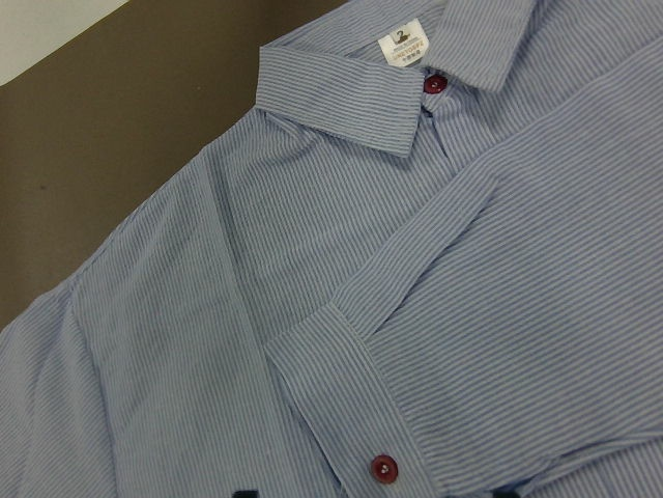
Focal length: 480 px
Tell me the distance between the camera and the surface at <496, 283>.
From the viewpoint of this photo, the surface at <496, 283> is 22.9 cm away.

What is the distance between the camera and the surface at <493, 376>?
The surface at <493, 376> has a depth from the camera of 21.9 cm.

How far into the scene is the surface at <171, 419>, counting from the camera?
As far as I can tell, the surface at <171, 419> is 27.4 cm from the camera.

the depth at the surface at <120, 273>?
Measured from the camera, the surface at <120, 273> is 31.4 cm away.

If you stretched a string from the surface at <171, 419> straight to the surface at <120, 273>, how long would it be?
distance from the surface at <171, 419> to the surface at <120, 273> is roughly 10.2 cm

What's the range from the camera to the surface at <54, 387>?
The image puts the surface at <54, 387> at a depth of 30.9 cm.

